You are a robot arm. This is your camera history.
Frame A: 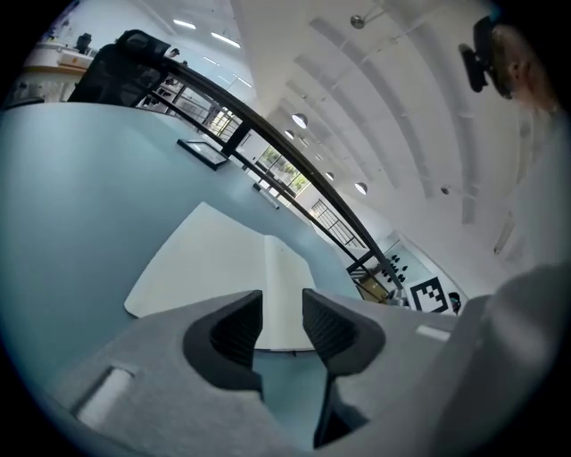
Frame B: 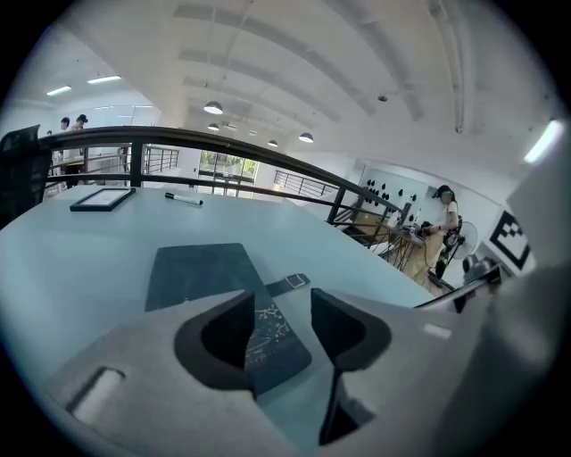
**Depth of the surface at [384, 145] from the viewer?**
313.2cm

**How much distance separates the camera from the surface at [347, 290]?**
21.8cm

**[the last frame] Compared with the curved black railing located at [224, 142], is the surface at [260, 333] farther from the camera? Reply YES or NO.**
NO

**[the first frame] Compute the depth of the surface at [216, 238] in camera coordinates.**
18.4cm

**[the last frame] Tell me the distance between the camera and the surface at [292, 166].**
77.8cm

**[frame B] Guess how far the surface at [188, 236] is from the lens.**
23.3cm

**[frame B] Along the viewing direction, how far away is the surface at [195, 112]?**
376.8cm

